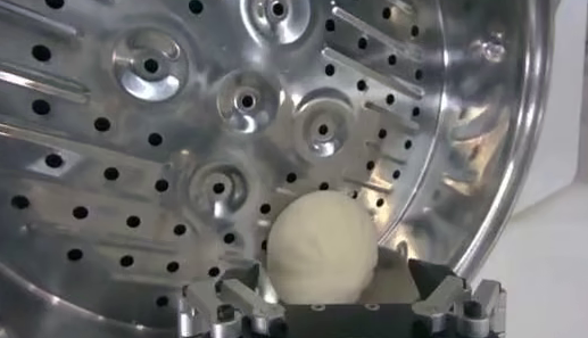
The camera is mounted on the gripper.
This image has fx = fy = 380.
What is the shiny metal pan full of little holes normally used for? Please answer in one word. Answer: Steaming
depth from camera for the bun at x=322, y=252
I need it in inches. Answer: Close to 9.2 in.
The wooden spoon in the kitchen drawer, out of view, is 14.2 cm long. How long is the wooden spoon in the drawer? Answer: The wooden spoon is 14.2 cm long.
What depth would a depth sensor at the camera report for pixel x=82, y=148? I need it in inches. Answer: Roughly 7.4 in from the viewpoint.
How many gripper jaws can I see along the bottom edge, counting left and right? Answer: There are two gripper jaws, one on each side.
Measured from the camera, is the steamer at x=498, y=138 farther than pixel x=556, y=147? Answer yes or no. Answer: no
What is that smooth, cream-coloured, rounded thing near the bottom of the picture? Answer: A bun
